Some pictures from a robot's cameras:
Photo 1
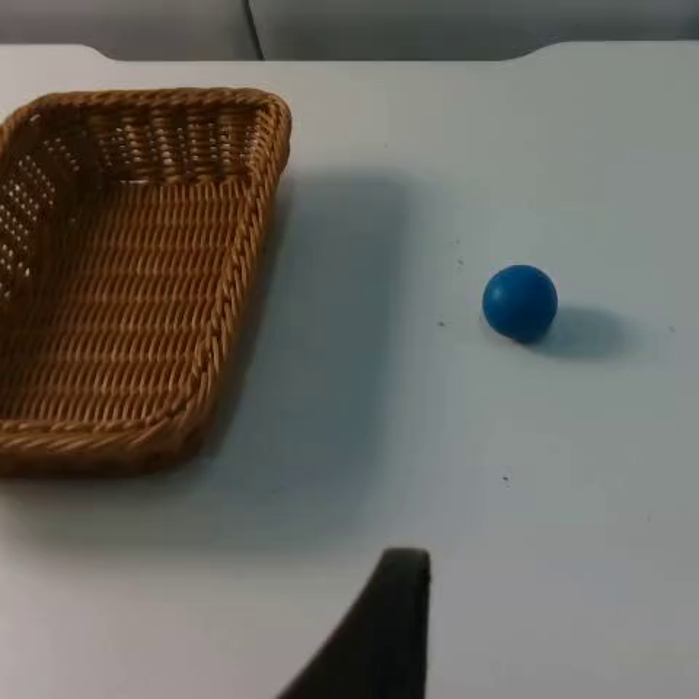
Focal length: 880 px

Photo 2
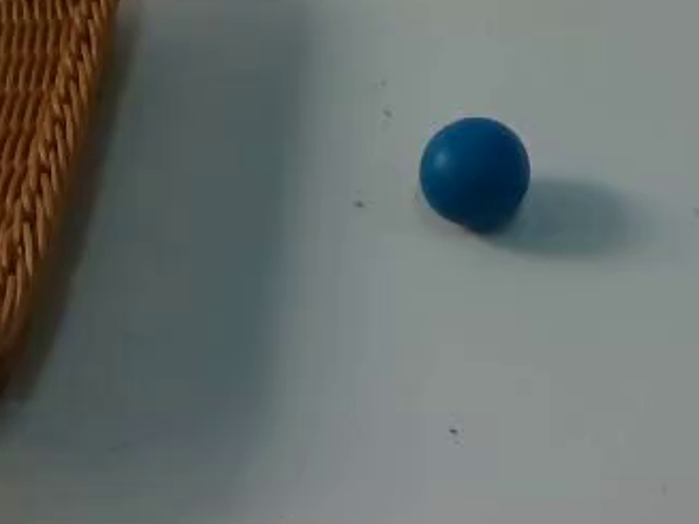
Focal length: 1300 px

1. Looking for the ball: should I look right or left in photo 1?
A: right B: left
A
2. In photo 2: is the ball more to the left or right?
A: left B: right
B
